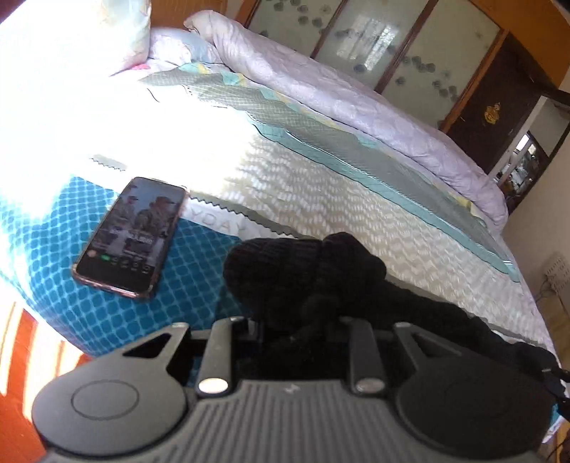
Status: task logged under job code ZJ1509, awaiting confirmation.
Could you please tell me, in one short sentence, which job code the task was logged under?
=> The task was logged under job code ZJ1509.
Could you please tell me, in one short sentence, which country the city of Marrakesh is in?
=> Marrakesh is in Morocco.
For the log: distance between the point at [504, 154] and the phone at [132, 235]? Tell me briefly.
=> Close to 336.2 cm.
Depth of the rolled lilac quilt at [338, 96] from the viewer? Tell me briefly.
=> Estimated at 97.2 cm.
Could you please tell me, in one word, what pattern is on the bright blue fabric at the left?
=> Dotted
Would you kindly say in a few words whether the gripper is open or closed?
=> Partly open.
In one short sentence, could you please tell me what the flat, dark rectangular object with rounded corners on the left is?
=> It is a smartphone.
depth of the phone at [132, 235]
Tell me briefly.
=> Depth: 20.9 cm.
